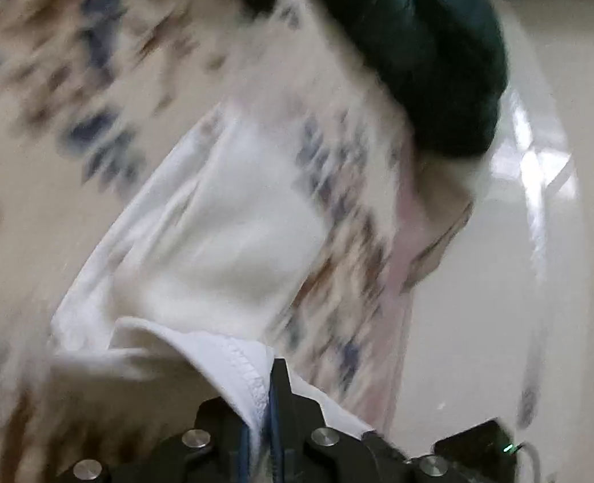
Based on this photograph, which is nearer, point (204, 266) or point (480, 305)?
point (204, 266)

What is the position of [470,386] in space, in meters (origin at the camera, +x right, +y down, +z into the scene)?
(0.409, 0.314, 0.685)

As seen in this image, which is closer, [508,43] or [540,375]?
[540,375]

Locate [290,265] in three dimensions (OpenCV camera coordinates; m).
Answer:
(-0.007, 0.024, 0.352)

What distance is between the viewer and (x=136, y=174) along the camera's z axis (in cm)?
25.2

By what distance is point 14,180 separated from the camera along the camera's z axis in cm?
16.7

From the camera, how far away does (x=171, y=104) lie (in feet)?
0.93

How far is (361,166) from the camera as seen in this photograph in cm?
62.2

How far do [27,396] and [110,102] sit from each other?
0.23 meters

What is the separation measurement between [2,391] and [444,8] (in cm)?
79.6

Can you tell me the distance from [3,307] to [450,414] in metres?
0.82

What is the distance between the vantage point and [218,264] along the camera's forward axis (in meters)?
0.28

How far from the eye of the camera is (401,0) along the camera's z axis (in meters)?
0.49

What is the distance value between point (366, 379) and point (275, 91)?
526 mm

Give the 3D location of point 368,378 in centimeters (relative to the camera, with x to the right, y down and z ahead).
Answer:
(14.4, 26.2, 63.8)

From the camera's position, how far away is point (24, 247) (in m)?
0.17

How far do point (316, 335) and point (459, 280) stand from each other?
49.2cm

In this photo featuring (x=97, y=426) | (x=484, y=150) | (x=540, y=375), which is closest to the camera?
(x=97, y=426)

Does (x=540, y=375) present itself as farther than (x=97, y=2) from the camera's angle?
Yes

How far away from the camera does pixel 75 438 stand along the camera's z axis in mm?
183

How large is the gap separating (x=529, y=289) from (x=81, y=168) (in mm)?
897

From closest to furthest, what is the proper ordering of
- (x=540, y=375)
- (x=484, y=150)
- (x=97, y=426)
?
(x=97, y=426) < (x=540, y=375) < (x=484, y=150)

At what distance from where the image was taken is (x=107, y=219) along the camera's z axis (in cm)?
22.8
